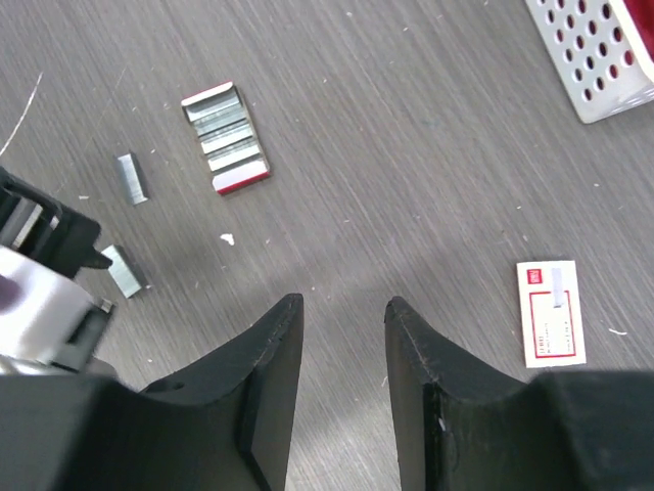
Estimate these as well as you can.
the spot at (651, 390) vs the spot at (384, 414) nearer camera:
The spot at (651, 390)
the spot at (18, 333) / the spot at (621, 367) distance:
33.0 cm
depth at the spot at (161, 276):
30.7 cm
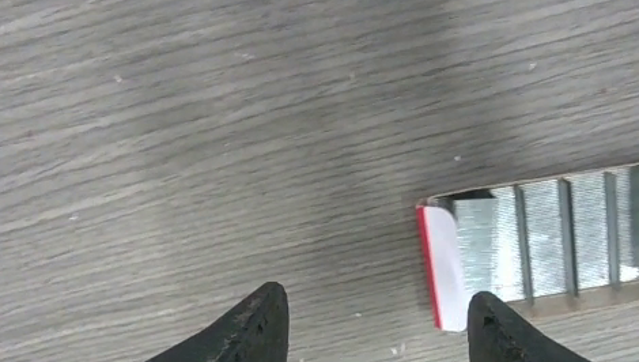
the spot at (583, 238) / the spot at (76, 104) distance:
14.9 cm
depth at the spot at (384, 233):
17.3 cm
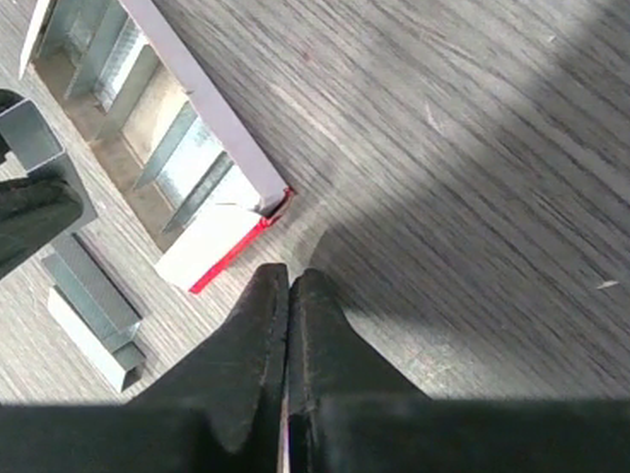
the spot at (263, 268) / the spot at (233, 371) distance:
5.4 cm
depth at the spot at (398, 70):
11.7 cm
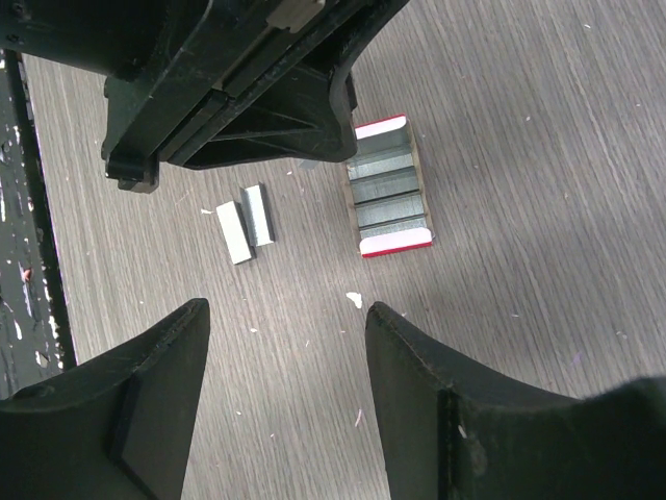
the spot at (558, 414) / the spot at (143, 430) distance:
7.1 cm
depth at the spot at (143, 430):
8.2 cm
